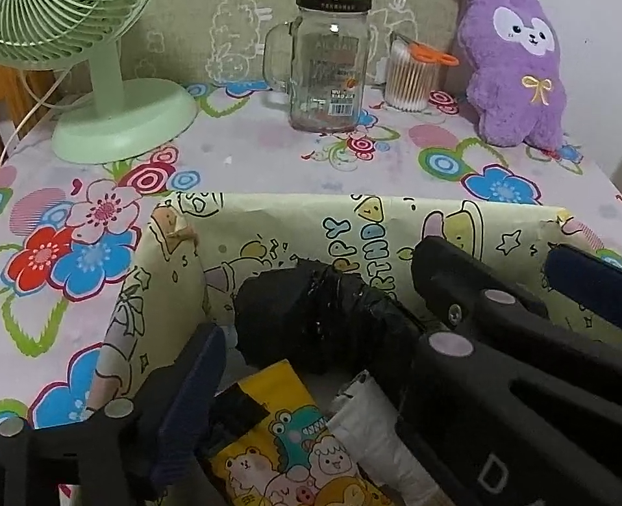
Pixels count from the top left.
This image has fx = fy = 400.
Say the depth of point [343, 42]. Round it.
Approximately 13 in.
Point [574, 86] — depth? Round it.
It's about 20 in away.
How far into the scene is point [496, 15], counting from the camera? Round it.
The camera is 14 in from point [496, 15].
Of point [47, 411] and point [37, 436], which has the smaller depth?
Point [37, 436] is nearer.
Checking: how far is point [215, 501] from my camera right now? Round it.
About 6 in.
